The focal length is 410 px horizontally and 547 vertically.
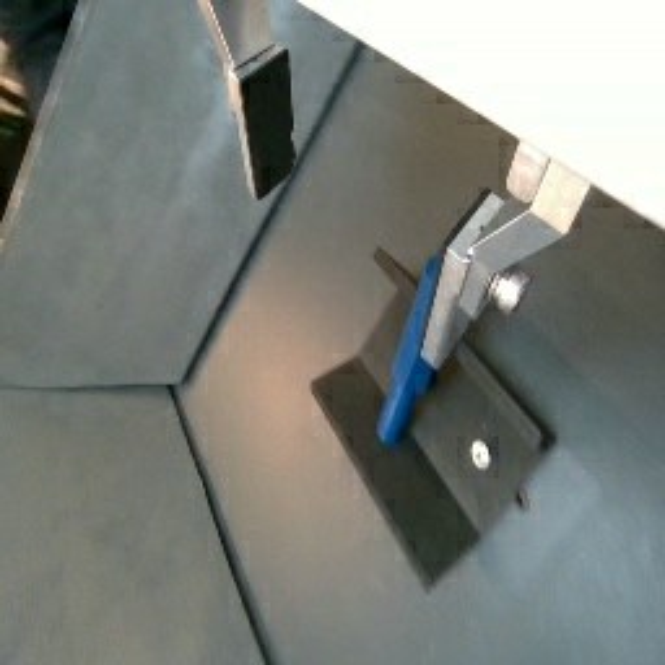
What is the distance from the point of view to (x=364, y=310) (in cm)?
30.5

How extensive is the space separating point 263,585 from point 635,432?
26.4cm

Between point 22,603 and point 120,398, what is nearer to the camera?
point 22,603

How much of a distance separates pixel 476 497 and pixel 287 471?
0.15m

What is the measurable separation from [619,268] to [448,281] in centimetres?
16.2

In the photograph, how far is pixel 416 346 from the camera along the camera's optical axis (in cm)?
20.2

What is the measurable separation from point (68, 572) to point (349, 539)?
23.8cm

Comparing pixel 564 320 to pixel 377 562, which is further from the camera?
pixel 377 562

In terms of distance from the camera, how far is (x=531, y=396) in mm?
229

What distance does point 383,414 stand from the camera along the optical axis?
0.25 meters

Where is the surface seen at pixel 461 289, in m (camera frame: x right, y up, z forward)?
(0.036, 0.008, 0.106)

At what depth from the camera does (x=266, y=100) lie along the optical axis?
14.4 cm

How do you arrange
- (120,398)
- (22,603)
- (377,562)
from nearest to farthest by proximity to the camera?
(377,562) → (22,603) → (120,398)

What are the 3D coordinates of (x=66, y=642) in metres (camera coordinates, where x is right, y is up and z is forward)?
(-0.198, -0.178, 0.307)

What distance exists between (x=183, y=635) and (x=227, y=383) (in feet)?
0.52

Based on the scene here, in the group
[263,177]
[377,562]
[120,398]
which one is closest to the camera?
[263,177]

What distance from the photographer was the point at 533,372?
9.06 inches

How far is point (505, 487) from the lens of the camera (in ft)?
0.73

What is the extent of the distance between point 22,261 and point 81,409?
4.93 inches

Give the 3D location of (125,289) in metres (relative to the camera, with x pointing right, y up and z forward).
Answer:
(-0.198, 0.032, 0.400)

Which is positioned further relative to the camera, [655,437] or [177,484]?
[177,484]

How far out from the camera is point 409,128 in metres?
0.30

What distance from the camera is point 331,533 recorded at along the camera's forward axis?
294mm
